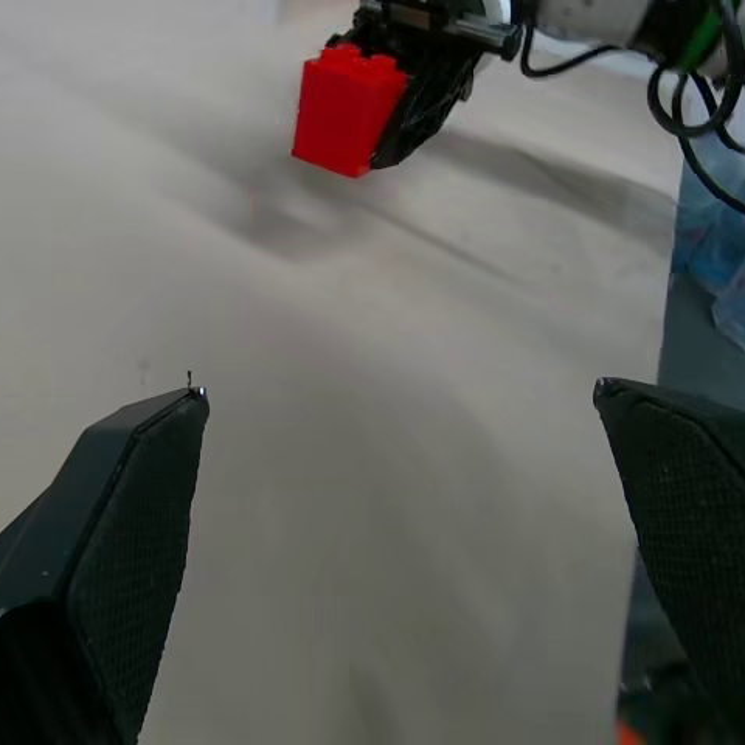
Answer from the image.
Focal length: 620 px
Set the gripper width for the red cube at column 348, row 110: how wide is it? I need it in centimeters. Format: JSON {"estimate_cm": 3.8}
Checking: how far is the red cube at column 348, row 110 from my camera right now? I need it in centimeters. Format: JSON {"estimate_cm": 24.1}
